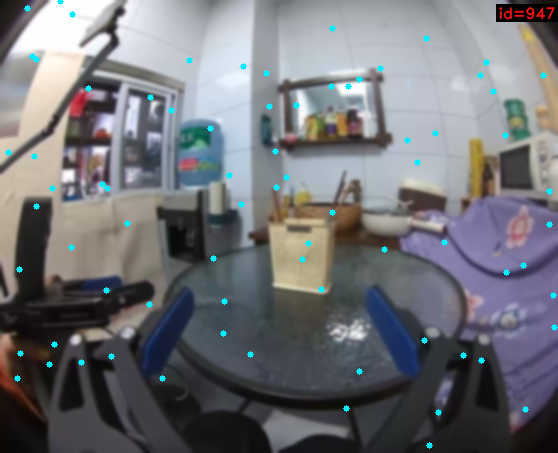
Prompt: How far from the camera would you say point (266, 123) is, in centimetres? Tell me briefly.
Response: Around 125.3 cm.

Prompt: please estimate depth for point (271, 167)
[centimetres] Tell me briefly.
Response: Around 141.2 cm.

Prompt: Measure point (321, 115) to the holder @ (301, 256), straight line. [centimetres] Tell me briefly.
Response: Estimated: 119.3 cm.

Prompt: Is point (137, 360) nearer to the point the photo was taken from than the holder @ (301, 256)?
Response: yes

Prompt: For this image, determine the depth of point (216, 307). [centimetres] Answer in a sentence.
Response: Point (216, 307) sits about 39.9 cm away.

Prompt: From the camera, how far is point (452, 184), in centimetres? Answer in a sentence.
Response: I'd estimate 104.4 cm.

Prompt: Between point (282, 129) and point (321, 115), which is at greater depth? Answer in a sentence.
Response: That would be point (282, 129).

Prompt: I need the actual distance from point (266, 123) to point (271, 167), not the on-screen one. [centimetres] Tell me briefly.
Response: Roughly 30.6 cm in a straight line.

